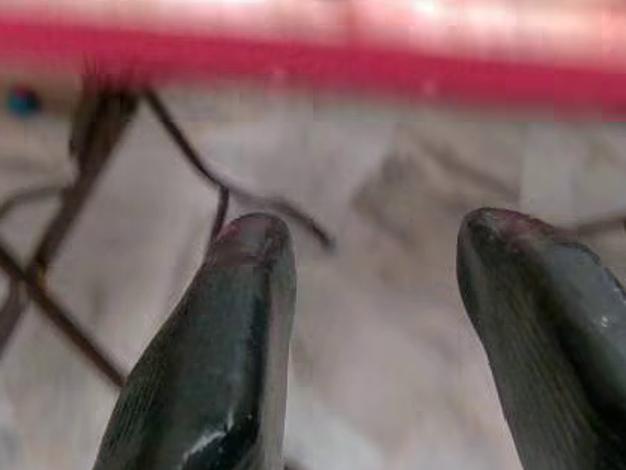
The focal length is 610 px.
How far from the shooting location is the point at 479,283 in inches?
3.74

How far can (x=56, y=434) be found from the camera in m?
0.853

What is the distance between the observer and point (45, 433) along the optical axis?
0.853 m

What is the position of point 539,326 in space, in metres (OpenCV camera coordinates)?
(0.026, 0.010, 0.070)

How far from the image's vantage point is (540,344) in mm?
70

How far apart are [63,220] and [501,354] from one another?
613 millimetres

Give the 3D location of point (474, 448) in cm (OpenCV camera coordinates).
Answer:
(23.2, 30.4, 89.8)

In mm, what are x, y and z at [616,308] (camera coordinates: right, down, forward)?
(32, 8, 65)

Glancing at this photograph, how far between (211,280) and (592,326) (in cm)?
4.2

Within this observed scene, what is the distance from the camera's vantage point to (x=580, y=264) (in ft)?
0.237

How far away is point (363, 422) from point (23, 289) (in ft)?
1.671

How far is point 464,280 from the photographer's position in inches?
4.16

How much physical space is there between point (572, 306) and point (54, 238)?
64.2cm

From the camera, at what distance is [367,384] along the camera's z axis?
95.3cm

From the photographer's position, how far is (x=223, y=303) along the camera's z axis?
0.224 ft

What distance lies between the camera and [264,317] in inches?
2.66
